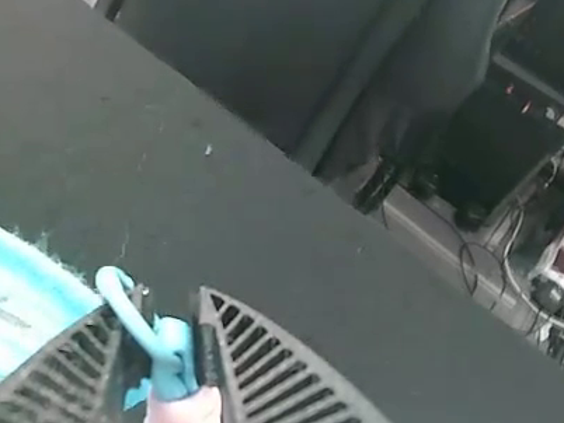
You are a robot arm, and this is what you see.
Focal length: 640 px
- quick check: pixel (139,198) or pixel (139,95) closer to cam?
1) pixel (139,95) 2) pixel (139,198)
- 2
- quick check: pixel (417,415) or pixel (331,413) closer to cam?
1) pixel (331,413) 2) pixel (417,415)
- 1
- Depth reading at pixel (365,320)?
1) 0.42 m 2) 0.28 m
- 1
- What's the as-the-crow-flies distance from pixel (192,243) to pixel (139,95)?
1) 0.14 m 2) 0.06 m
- 1
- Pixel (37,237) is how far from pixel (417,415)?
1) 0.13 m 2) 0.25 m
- 2
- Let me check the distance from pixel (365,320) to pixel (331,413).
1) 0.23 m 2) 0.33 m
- 2
